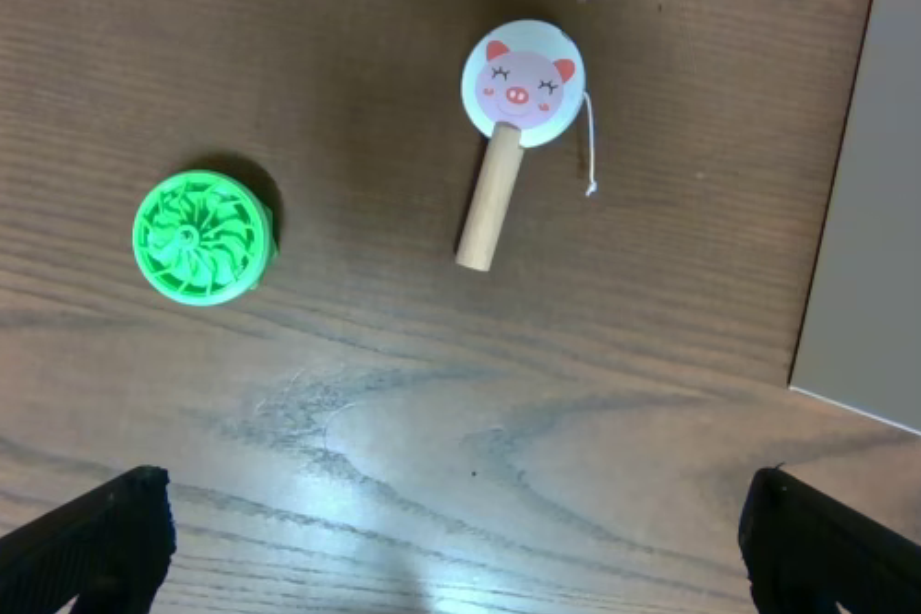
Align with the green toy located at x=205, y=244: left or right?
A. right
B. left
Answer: B. left
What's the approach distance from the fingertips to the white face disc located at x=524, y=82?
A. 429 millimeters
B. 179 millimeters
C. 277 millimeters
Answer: B. 179 millimeters
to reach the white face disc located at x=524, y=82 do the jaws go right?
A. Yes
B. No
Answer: A. Yes
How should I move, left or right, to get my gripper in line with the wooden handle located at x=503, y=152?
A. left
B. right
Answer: B. right
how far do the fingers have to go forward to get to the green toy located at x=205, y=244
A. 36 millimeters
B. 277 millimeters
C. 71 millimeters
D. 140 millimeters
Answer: D. 140 millimeters
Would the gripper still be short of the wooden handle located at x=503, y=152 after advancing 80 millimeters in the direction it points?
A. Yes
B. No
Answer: A. Yes
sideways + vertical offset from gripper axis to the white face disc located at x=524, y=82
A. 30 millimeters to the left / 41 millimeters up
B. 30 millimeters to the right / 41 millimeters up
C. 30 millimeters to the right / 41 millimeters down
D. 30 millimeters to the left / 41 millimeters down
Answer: B. 30 millimeters to the right / 41 millimeters up
